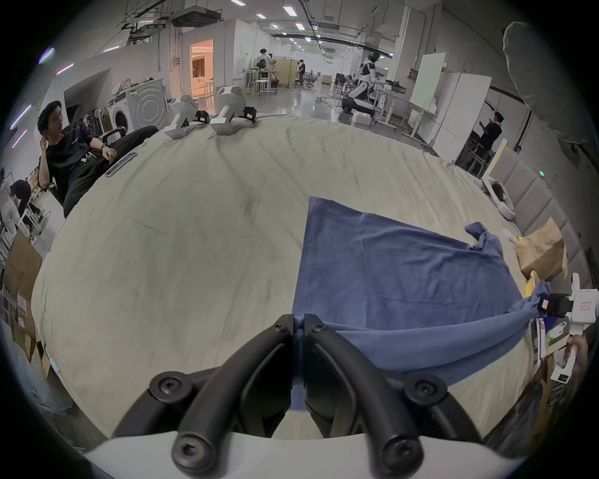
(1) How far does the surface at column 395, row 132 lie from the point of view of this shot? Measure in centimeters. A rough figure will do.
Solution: 271
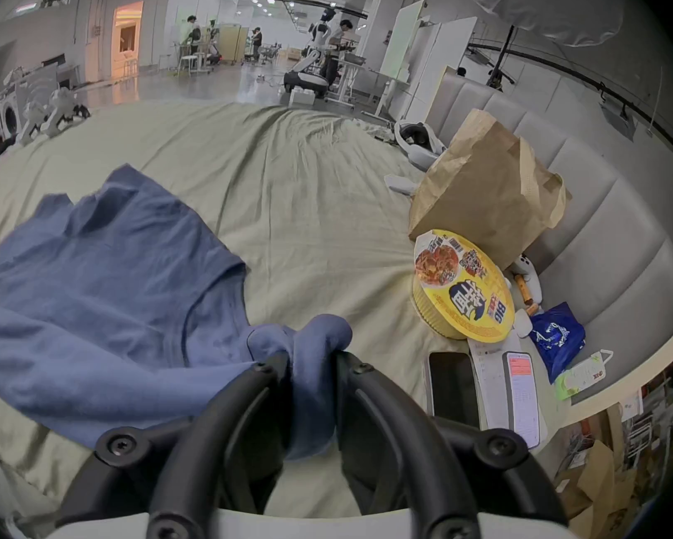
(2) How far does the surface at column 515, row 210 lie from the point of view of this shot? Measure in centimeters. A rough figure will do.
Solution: 30
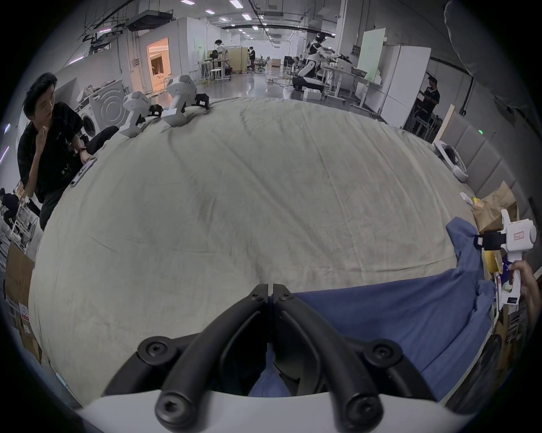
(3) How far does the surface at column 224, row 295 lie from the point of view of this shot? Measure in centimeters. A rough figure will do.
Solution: 16
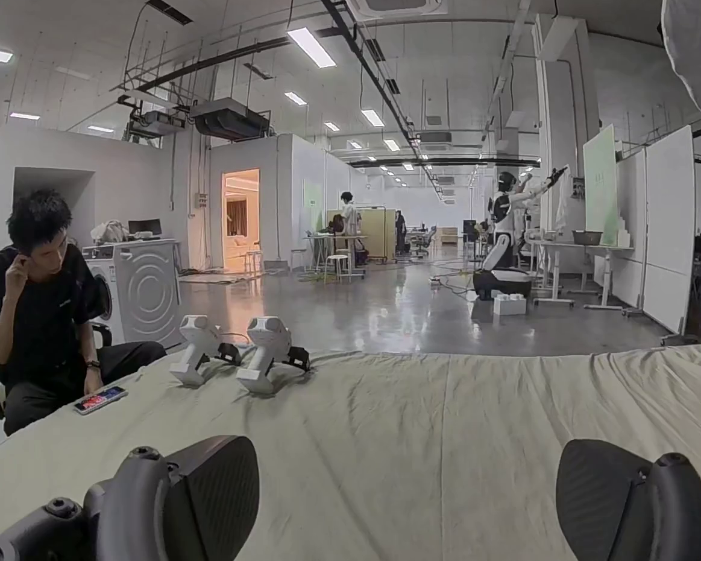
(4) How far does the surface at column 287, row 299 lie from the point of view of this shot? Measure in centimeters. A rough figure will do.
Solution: 459
